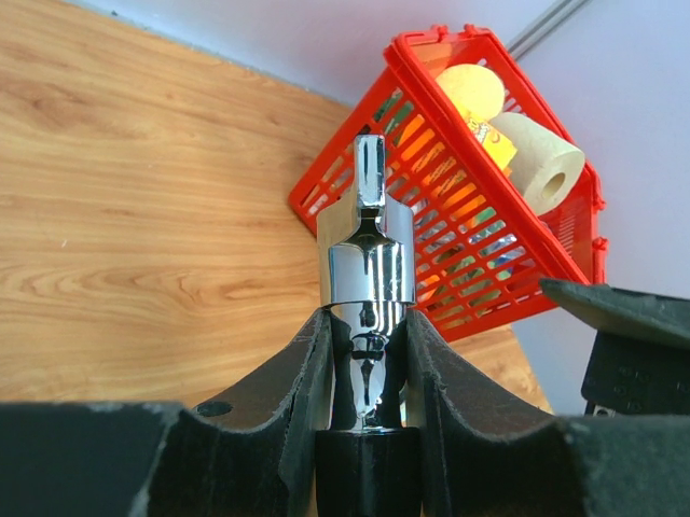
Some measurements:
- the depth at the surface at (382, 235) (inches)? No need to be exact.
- approx. 5 in
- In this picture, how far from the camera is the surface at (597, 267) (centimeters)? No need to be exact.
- approx. 48 cm
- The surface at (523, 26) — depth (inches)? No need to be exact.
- approx. 33 in
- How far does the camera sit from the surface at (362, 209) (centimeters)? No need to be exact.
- approx. 12 cm
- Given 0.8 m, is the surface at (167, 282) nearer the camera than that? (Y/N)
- Y
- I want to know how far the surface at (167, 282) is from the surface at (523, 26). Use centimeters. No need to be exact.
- approx. 79 cm
